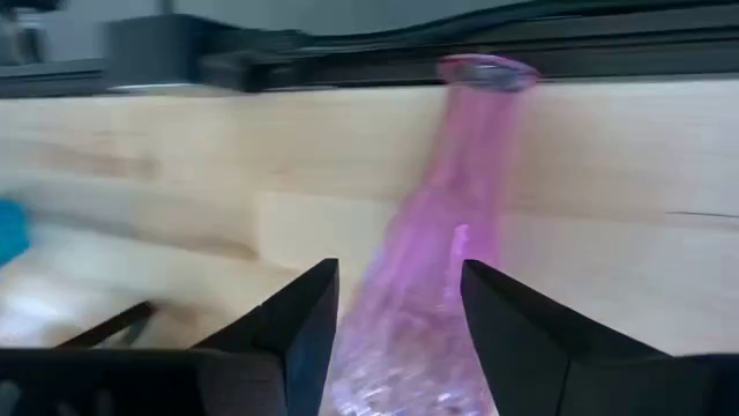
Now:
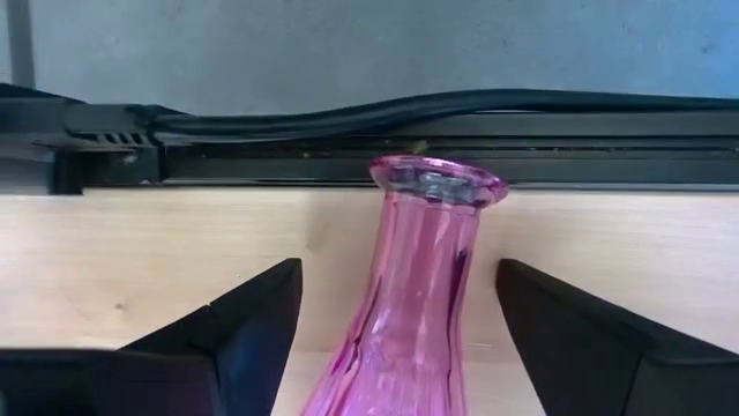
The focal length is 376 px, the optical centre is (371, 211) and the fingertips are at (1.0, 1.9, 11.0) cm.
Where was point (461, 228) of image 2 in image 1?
[504, 109]
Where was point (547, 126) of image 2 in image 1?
[583, 28]
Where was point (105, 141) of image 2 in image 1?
[274, 55]
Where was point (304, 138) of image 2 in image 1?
[394, 48]
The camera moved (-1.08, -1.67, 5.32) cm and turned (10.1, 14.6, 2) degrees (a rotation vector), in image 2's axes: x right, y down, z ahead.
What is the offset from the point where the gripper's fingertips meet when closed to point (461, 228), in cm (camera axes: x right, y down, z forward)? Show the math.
In image 1: (504, 109)
Lens distortion: small
Corrected for the turn = (504, 109) rotated by (-10.1, -14.6, -2) degrees = (398, 179)
Disparity in x = 398 - 461 = -63 px
Pixels from centre = 398 - 371 = 27 px
Depth = (focal length * move right - pixels from centre * move ahead) / disparity = (376 * (-1.08) - 27 * 5.32) / (-63) = (-406.08 - 143.64) / (-63) = -549.72 / (-63) = 8.7 cm
Right of the camera = (x - centre x) * depth / focal length = (461 - 371) * 8.7 / 376 = 2.1 cm
Down from the camera = (y - centre y) * depth / focal length = (228 - 211) * 8.7 / 376 = 0.4 cm
Offset = (right, down, depth) - fingertips = (2.1, 0.4, 8.7) - (1.0, 1.9, 11.0) = (1.1, -1.5, -2.3) cm
Between the fingers? no
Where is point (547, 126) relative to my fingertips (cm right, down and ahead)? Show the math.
In image 1: (583, 28)
Lens distortion: small
Corrected for the turn = (583, 28) rotated by (-10.1, -14.6, -2) degrees = (457, 113)
Disparity in x = 457 - 547 = -90 px
Pixels from centre = 457 - 371 = 86 px
Depth = (focal length * move right - pixels from centre * move ahead) / disparity = (376 * (-1.08) - 86 * 5.32) / (-90) = (-406.08 - 457.52) / (-90) = -863.6 / (-90) = 9.6 cm
Right of the camera = (x - centre x) * depth / focal length = (547 - 371) * 9.6 / 376 = 4.5 cm
Down from the camera = (y - centre y) * depth / focal length = (126 - 211) * 9.6 / 376 = -2.2 cm
Offset = (right, down, depth) - fingertips = (4.5, -2.2, 9.6) - (1.0, 1.9, 11.0) = (3.5, -4.1, -1.4) cm
Between the fingers? no
